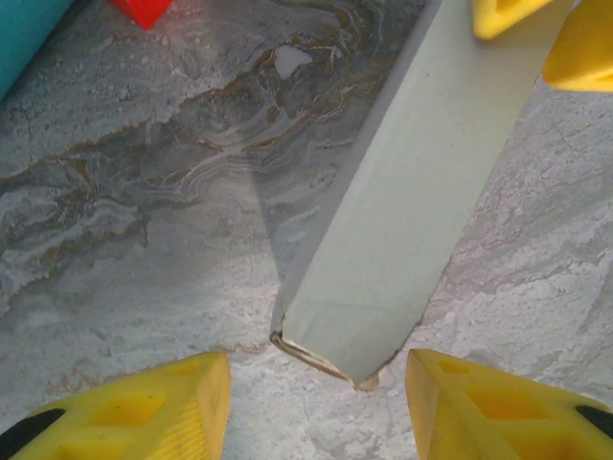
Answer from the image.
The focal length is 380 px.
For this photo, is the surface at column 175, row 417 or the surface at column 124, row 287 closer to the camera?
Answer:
The surface at column 175, row 417
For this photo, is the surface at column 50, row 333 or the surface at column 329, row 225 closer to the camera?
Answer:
The surface at column 329, row 225
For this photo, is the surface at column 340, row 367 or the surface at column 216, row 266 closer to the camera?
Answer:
The surface at column 340, row 367
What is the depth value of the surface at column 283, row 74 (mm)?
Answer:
219 mm
